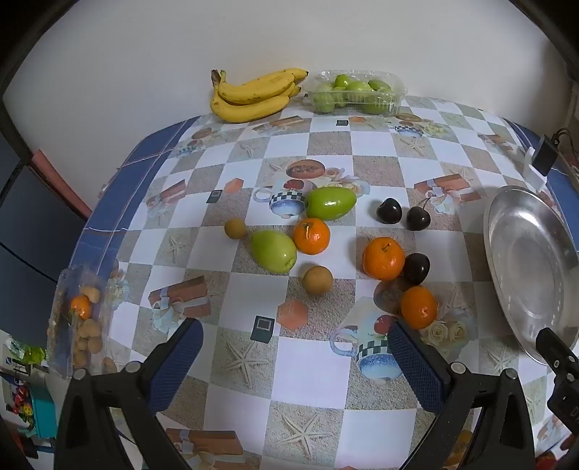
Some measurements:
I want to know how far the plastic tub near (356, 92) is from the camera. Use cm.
29.9 centimetres.

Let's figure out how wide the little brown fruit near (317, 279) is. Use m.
Maybe 0.028 metres.

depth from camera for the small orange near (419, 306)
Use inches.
Maybe 6.1 inches.

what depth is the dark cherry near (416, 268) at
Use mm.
Its depth is about 176 millimetres.

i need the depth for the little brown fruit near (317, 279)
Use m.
Maybe 0.194 metres.

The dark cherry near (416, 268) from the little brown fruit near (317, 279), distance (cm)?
~9.0 centimetres

